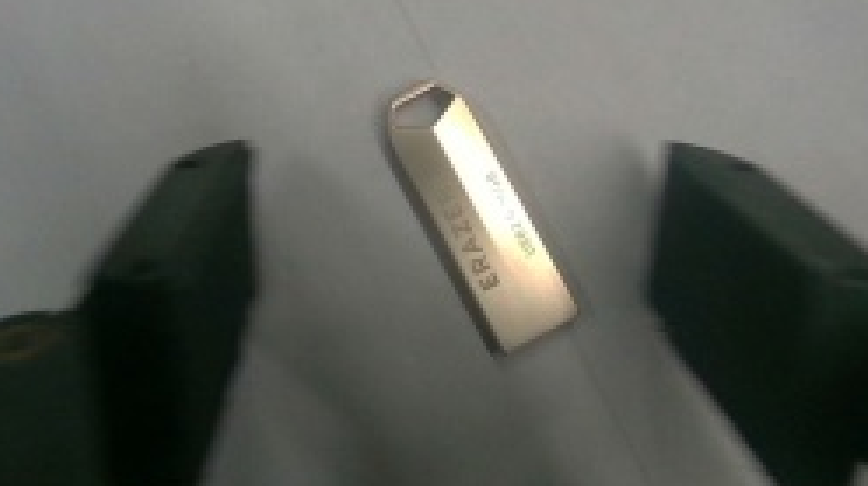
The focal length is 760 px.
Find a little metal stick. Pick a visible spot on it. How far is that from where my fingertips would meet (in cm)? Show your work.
Where the fingertips would meet: at (447, 207), depth ≈ 11.2 cm
Little metal stick: at (481, 222), depth ≈ 10.7 cm
Ahead = object depth - fingertip depth = 10.7 - 11.2 = -0.5 cm
Right of the fingertips ≈ 0.4 cm
Down from the fingertips ≈ 0.2 cm
Straight-line distance = sqrt(ahead^2 + right^2 + down^2) = sqrt((-0.5)^2 + 0.4^2 + 0.2^2) = 0.7 cm
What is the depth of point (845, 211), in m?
0.108
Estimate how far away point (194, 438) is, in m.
0.069
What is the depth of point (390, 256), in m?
0.108
